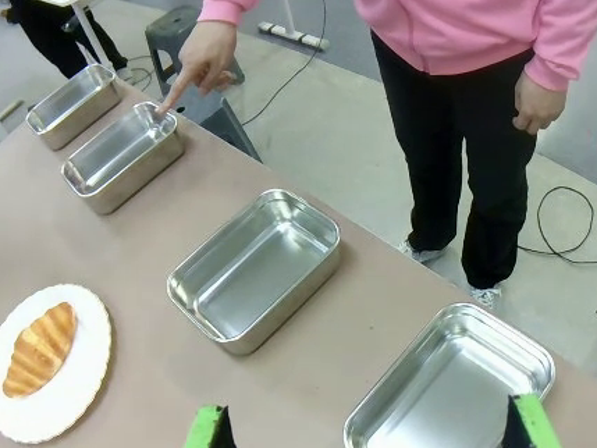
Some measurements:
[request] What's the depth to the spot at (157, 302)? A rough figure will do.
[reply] about 608 mm
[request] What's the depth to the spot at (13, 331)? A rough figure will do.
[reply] about 621 mm
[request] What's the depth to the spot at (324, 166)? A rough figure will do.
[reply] about 1993 mm
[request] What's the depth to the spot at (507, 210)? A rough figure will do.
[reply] about 1112 mm
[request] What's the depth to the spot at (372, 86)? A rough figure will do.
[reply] about 2256 mm
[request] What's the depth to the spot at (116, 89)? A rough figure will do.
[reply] about 897 mm
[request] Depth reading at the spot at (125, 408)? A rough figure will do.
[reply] about 526 mm
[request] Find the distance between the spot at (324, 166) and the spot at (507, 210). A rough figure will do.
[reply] about 981 mm
